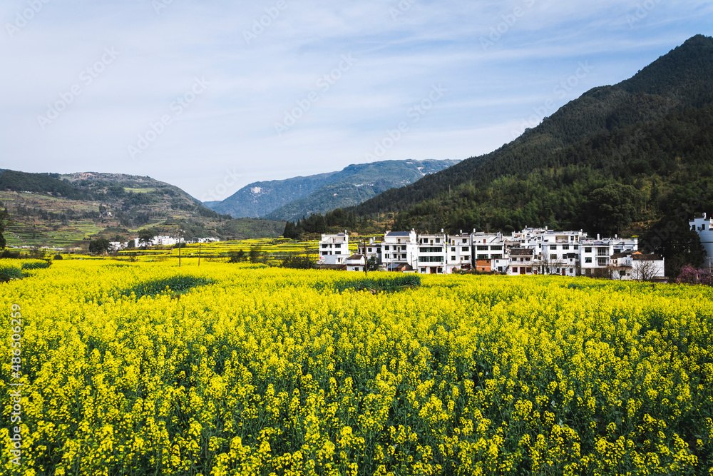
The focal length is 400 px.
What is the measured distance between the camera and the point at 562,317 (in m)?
13.2

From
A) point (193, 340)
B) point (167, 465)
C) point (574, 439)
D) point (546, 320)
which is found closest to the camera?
point (167, 465)

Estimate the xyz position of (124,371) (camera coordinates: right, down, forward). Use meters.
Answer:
(-5.03, 2.89, 8.57)

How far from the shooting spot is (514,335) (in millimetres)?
10883

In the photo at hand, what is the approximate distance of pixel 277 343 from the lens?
33.2ft

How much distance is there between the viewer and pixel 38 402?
6617 millimetres

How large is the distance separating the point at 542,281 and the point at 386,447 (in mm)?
25648

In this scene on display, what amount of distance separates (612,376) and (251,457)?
26.2ft

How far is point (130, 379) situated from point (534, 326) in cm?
1184

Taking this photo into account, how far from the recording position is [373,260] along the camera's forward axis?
2468 inches

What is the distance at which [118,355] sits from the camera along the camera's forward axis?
9.71 metres

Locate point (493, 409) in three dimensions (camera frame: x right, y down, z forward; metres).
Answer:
(2.75, 3.43, 7.91)

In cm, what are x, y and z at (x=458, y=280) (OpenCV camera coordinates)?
(799, 329, 3088)

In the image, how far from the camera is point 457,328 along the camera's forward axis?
40.8ft

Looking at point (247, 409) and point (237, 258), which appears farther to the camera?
point (237, 258)

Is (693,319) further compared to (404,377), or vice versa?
(693,319)

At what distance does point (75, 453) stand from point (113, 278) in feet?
85.3

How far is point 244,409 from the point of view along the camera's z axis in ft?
22.1

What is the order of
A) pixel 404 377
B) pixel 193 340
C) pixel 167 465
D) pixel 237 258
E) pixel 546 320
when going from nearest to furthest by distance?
1. pixel 167 465
2. pixel 404 377
3. pixel 193 340
4. pixel 546 320
5. pixel 237 258

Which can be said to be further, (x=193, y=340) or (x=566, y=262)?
(x=566, y=262)

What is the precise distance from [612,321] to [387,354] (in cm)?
950

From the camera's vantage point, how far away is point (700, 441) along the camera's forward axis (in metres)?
6.38

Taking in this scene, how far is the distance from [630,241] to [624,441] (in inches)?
2839
